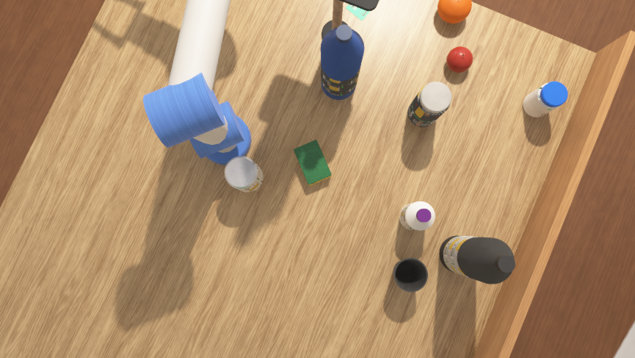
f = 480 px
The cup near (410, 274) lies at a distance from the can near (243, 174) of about 45.9 centimeters.
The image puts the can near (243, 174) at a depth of 107.1 centimeters.
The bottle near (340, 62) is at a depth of 95.0 centimeters.
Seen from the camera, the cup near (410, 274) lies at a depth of 114.9 centimeters.
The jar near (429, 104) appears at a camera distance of 103.8 centimeters.
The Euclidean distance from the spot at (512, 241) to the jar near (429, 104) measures 40.0 centimeters.
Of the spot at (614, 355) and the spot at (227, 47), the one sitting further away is the spot at (614, 355).
